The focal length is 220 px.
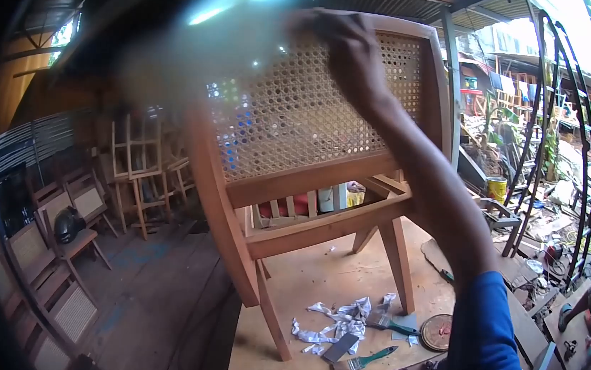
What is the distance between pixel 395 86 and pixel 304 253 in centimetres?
90.9

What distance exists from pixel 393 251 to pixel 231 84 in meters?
0.661

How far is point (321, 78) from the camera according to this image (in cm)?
32.4

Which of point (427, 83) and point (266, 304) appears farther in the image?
point (266, 304)

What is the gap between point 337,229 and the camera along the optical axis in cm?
46.8

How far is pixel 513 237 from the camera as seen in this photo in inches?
41.75

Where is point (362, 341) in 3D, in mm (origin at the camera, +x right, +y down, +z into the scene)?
(203, 512, 554)

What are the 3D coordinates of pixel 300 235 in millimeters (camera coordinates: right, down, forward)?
(10, 105, 451)

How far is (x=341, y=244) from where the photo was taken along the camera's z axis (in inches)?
42.99

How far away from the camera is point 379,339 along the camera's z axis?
543mm

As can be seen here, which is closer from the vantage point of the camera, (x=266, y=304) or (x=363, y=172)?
(x=363, y=172)

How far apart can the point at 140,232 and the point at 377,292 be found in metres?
2.570

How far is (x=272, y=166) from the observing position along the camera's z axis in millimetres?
375

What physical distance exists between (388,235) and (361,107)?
53.4cm

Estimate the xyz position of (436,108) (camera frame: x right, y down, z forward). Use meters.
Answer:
(0.275, -0.151, 0.349)

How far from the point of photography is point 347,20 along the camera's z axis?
8.52 inches

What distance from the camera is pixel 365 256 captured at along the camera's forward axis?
3.233 feet

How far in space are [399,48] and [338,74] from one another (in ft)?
0.661

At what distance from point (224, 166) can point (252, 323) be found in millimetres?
639

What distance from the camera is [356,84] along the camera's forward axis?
246mm
